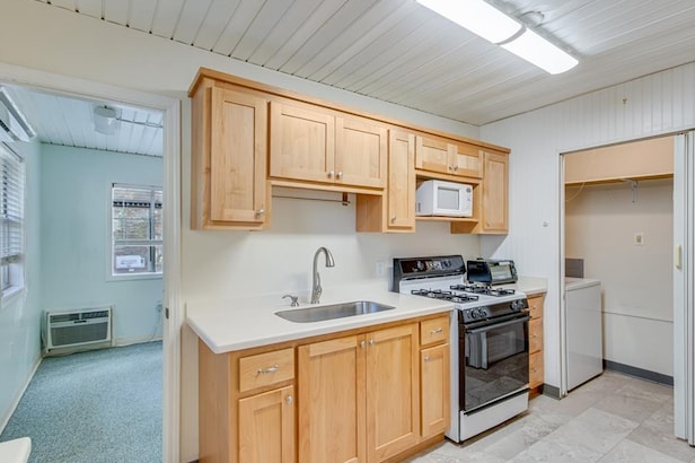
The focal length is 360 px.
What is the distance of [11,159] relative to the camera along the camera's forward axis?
3.05 m

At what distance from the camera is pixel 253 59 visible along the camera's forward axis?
2.27 metres

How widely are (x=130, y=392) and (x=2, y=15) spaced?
2.80 m

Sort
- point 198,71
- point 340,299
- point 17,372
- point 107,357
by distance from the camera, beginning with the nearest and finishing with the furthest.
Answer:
point 198,71 < point 340,299 < point 17,372 < point 107,357

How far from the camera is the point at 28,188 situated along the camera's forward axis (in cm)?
358

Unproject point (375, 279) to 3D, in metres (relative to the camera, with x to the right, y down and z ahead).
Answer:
(0.22, 0.38, 2.81)

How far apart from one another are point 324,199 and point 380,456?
1.63 m

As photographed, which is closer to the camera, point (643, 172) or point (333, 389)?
point (333, 389)

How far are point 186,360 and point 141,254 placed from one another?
132 inches

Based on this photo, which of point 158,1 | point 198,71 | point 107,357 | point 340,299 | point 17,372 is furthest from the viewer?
point 107,357

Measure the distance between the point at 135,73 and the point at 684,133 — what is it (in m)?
3.37

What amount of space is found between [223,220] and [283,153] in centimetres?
51

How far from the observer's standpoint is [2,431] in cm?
249

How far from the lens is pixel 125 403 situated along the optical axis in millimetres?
2912

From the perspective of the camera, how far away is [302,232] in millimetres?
2493

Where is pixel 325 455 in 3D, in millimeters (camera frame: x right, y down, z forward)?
(-109, 1120, 1791)

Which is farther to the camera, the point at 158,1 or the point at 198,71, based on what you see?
the point at 198,71

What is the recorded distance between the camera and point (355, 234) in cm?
273

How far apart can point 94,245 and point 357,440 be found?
4.15 metres

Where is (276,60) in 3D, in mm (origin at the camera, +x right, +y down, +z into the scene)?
(-447, -1086, 2289)

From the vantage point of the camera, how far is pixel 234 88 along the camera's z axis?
6.28 ft

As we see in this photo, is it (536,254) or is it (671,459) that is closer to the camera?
(671,459)

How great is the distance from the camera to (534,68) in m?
2.37
